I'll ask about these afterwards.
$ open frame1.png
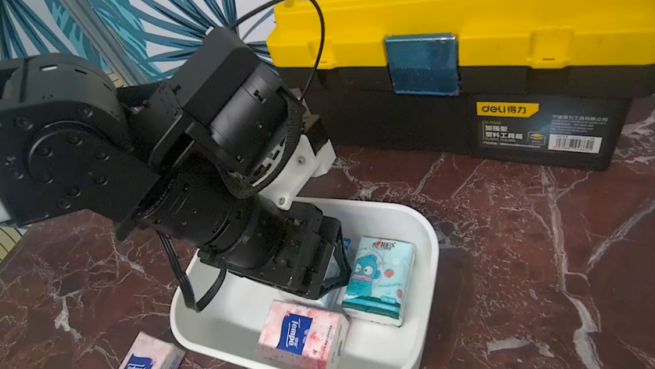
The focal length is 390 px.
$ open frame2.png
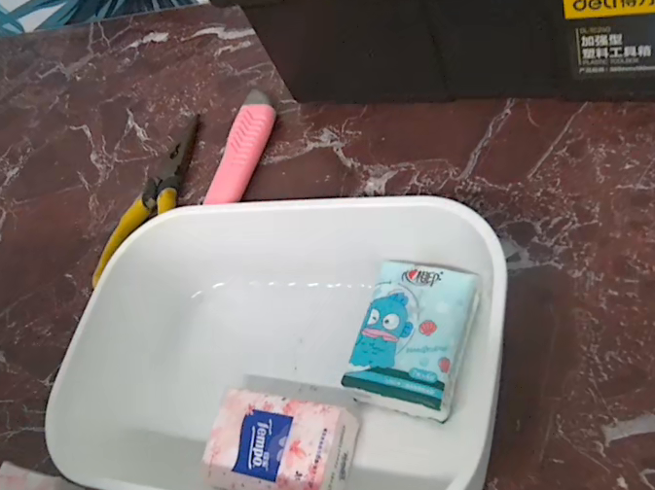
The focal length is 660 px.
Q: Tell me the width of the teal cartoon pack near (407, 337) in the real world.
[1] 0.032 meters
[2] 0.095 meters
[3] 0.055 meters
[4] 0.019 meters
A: 3
